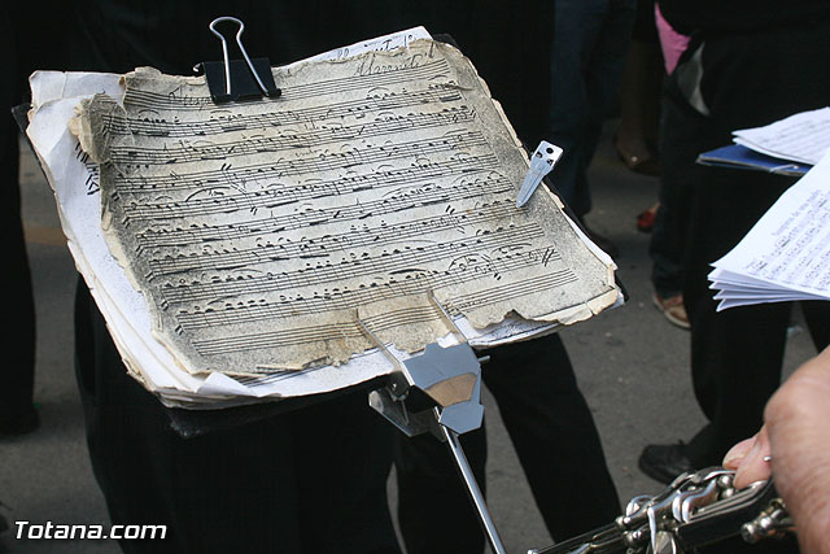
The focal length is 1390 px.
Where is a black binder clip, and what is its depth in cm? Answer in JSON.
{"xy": [237, 72], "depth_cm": 61.2}
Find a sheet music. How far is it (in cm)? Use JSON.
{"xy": [332, 213], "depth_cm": 57.6}
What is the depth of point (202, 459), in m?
0.67
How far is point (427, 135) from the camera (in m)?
0.61
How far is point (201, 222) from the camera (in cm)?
56.3
